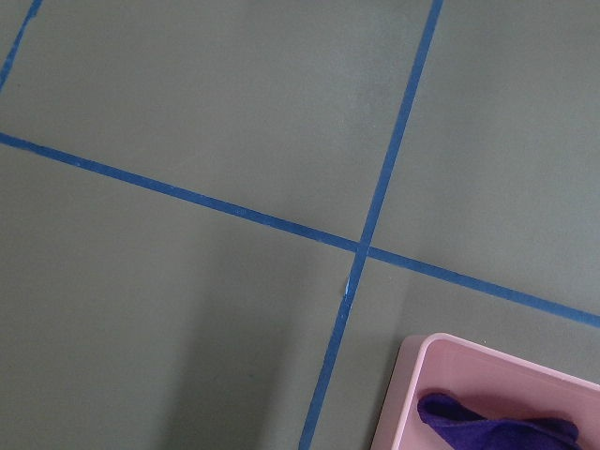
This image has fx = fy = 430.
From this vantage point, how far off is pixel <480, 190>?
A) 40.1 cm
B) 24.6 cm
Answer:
A
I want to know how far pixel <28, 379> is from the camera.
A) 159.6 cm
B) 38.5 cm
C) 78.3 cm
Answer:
B
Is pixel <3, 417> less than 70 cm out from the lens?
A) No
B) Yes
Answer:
B
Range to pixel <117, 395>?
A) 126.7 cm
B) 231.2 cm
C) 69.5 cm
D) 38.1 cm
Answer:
D
